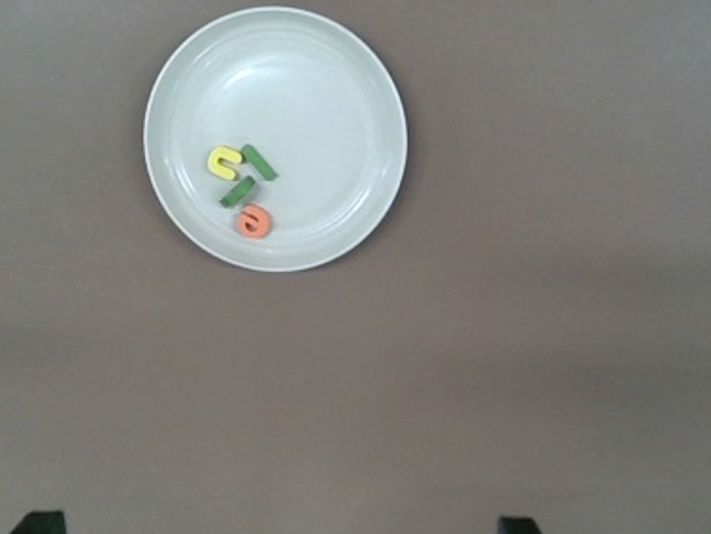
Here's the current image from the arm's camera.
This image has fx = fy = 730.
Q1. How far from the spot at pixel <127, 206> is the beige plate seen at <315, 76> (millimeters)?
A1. 185

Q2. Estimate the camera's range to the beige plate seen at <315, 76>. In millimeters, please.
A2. 556

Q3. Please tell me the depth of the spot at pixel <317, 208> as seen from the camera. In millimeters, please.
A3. 584

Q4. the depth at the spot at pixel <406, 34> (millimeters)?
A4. 555

